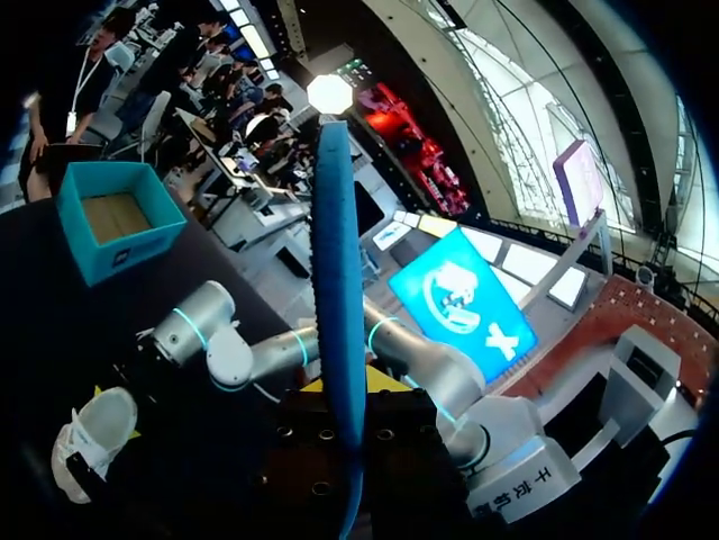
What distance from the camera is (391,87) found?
4.76m

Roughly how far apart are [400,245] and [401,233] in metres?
0.34

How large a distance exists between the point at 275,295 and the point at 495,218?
5.78m

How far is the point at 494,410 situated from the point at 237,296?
928 mm

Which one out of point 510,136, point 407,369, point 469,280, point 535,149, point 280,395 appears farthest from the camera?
point 510,136

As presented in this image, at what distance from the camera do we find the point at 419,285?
159.5 cm

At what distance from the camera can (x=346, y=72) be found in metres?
4.60

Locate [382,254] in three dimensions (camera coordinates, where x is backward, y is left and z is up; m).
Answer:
(-6.406, -0.667, 0.550)

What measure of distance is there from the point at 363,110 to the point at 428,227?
3656 millimetres

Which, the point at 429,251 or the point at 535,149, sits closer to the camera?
the point at 429,251

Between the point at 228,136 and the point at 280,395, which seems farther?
the point at 228,136

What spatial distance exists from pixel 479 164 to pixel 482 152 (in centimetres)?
41.0

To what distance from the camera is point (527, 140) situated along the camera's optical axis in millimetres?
3240

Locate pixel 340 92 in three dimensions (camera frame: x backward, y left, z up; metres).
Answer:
(-3.658, 0.332, 3.572)

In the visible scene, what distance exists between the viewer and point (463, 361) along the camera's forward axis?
322 millimetres

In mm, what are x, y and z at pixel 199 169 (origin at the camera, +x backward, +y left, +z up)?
(-2362, 2058, 1374)

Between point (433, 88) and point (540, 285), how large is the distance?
4.85m

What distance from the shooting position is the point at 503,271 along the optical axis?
300.6 centimetres

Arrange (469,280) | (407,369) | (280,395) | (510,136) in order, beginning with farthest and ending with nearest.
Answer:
1. (510,136)
2. (469,280)
3. (280,395)
4. (407,369)

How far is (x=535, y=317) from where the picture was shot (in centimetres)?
201.6

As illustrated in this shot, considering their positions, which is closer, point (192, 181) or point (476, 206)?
point (192, 181)

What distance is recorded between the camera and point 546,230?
3.66 meters

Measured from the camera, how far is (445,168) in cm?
582.9
